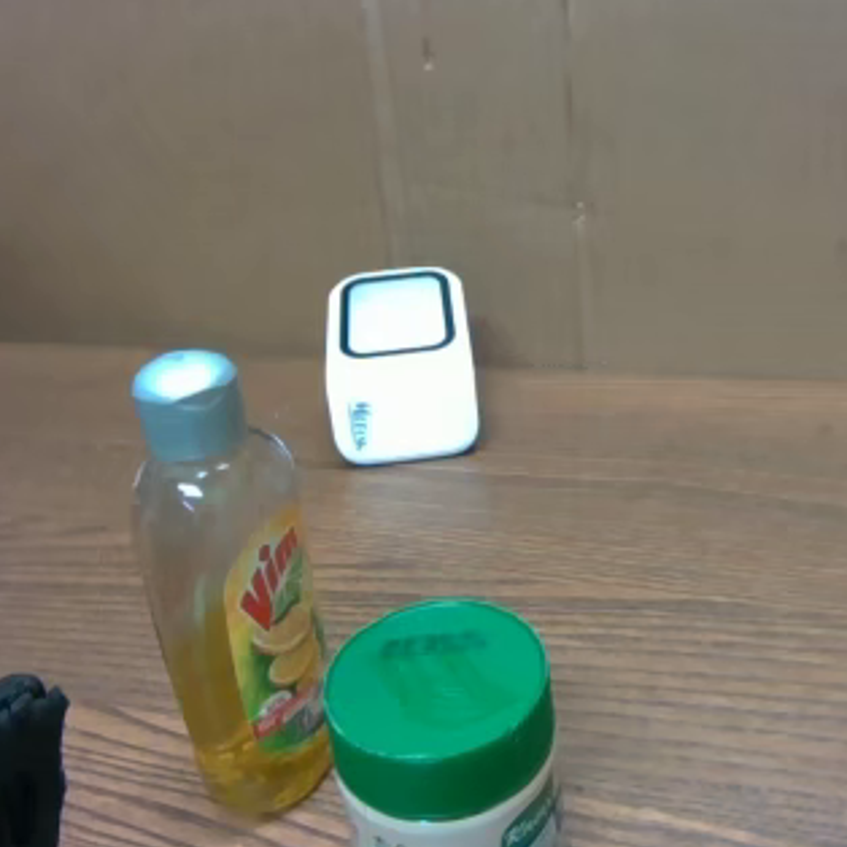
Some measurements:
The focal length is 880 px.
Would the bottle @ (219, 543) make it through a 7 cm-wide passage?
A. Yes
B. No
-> A. Yes
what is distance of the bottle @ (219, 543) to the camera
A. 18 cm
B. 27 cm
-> B. 27 cm
